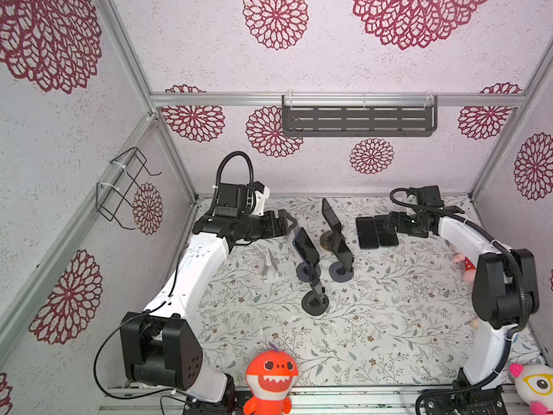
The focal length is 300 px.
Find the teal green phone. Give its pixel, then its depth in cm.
(367, 236), 110.0 cm
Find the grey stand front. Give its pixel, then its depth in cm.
(314, 303), 90.3 cm
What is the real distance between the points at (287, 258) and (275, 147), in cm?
41.3
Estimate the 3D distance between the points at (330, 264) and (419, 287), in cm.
30.0
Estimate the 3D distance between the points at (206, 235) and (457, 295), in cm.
79.3
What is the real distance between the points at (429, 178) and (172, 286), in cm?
105.8
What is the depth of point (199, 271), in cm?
50.1
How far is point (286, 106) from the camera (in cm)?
95.2
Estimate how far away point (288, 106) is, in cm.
95.1
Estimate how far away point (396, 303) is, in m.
0.940
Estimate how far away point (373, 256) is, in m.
1.051
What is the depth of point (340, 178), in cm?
123.0
